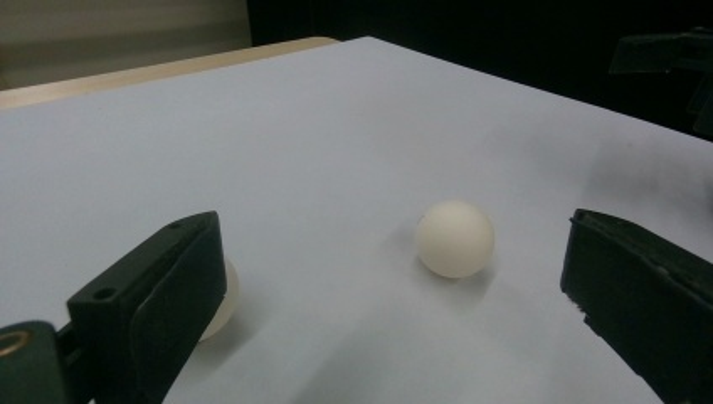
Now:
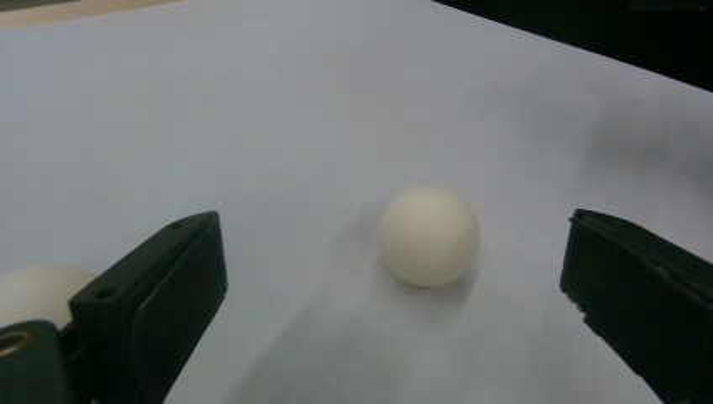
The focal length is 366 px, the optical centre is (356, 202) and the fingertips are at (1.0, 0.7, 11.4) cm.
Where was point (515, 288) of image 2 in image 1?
[525, 286]
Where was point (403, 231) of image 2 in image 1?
[437, 231]
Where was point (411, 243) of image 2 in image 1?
[443, 240]
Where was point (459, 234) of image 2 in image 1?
[480, 234]
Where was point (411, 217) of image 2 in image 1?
[443, 221]
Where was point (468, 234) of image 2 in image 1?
[487, 237]
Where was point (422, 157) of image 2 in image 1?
[447, 186]
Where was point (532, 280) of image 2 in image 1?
[539, 279]
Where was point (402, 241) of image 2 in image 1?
[436, 239]
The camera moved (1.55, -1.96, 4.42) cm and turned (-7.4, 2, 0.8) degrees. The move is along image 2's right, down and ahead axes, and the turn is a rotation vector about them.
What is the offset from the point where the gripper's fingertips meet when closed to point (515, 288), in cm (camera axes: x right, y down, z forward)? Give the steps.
In image 1: (525, 286)
Lens distortion: small
With the camera's turn undone = (525, 286) rotated by (7.4, -2, -0.8) degrees = (507, 234)
Parallax in y = 234 − 288 = -54 px
Pixels from centre = 234 − 202 = 32 px
Depth = (focal length × move down − pixels from centre × move ahead) / parallax = (366 × (-1.96) − 32 × 4.42) / (-54) = (-717.36 − 141.44) / (-54) = -858.8 / (-54) = 15.9 cm
Right of the camera = (x − centre x) × depth / focal length = (515 − 356) × 15.9 / 366 = 6.9 cm
Down from the camera = (y − centre y) × depth / focal length = (288 − 202) × 15.9 / 366 = 3.7 cm
Offset = (right, down, depth) − fingertips = (6.9, 3.7, 15.9) − (1.0, 0.7, 11.4) = (5.9, 3.0, 4.5) cm
Is that point where the fingertips would close? no
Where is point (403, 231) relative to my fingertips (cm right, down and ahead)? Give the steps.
In image 1: (437, 231)
Lens distortion: small
With the camera's turn undone = (437, 231) rotated by (7.4, -2, -0.8) degrees = (424, 183)
Parallax in y = 183 − 231 = -48 px
Pixels from centre = 183 − 202 = -19 px
Depth = (focal length × move down − pixels from centre × move ahead) / parallax = (366 × (-1.96) − (-19) × 4.42) / (-48) = (-717.36 − (-83.98)) / (-48) = -633.38 / (-48) = 13.2 cm
Right of the camera = (x − centre x) × depth / focal length = (403 − 356) × 13.2 / 366 = 1.7 cm
Down from the camera = (y − centre y) × depth / focal length = (231 − 202) × 13.2 / 366 = 1.0 cm
Offset = (right, down, depth) − fingertips = (1.7, 1.0, 13.2) − (1.0, 0.7, 11.4) = (0.7, 0.3, 1.8) cm
Is that point where the fingertips would close? no
